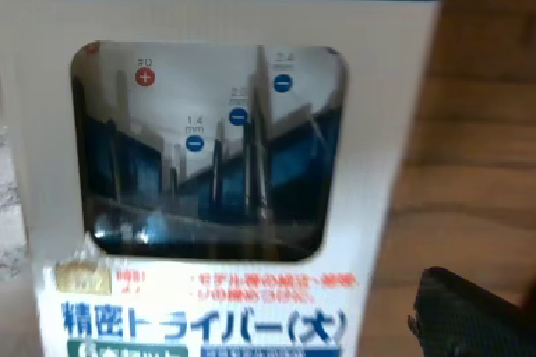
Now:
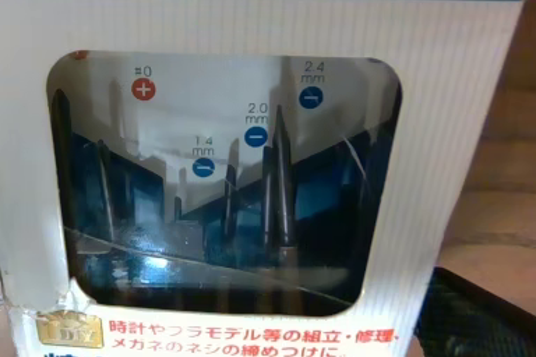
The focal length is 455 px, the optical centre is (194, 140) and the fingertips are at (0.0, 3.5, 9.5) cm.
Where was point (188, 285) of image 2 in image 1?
[183, 239]
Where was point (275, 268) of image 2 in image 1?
[255, 225]
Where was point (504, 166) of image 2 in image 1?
[446, 143]
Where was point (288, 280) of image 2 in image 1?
[266, 235]
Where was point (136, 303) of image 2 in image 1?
[139, 252]
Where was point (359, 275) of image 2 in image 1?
[322, 228]
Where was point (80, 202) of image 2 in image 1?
[92, 172]
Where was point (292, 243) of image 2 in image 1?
[269, 205]
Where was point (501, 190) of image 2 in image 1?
[445, 164]
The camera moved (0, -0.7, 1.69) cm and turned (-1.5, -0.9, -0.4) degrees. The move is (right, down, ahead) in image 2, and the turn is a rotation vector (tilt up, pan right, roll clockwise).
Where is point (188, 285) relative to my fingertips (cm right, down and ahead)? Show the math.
Same point in image 1: (183, 239)
Lens distortion: small
Without the rotation = (183, 239) rotated by (1.5, 0.9, 0.4) degrees = (190, 227)
Parallax in y = 227 - 285 = -58 px
Pixels from centre = 227 - 140 = 87 px
Depth = (focal length * move down - pixels from centre * move ahead) / parallax = (455 * (-0.7) - 87 * 1.69) / (-58) = (-318.5 - 147.03) / (-58) = -465.53 / (-58) = 8.0 cm
Right of the camera = (x - centre x) * depth / focal length = (188 - 194) * 8.0 / 455 = -0.1 cm
Down from the camera = (y - centre y) * depth / focal length = (285 - 140) * 8.0 / 455 = 2.5 cm
Offset = (right, down, depth) - fingertips = (-0.1, 2.5, 8.0) - (0.0, 3.5, 9.5) = (-0.1, -1.0, -1.5) cm
Between the fingers? maybe
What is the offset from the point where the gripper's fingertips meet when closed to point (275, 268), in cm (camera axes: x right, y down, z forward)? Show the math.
Same point in image 1: (255, 225)
Lens distortion: small
Without the rotation = (255, 225) rotated by (1.5, 0.9, 0.4) degrees = (261, 213)
Parallax in y = 213 - 268 = -55 px
Pixels from centre = 213 - 140 = 73 px
Depth = (focal length * move down - pixels from centre * move ahead) / parallax = (455 * (-0.7) - 73 * 1.69) / (-55) = (-318.5 - 123.37) / (-55) = -441.87 / (-55) = 8.0 cm
Right of the camera = (x - centre x) * depth / focal length = (275 - 194) * 8.0 / 455 = 1.4 cm
Down from the camera = (y - centre y) * depth / focal length = (268 - 140) * 8.0 / 455 = 2.3 cm
Offset = (right, down, depth) - fingertips = (1.4, 2.3, 8.0) - (0.0, 3.5, 9.5) = (1.4, -1.2, -1.5) cm
Between the fingers? maybe
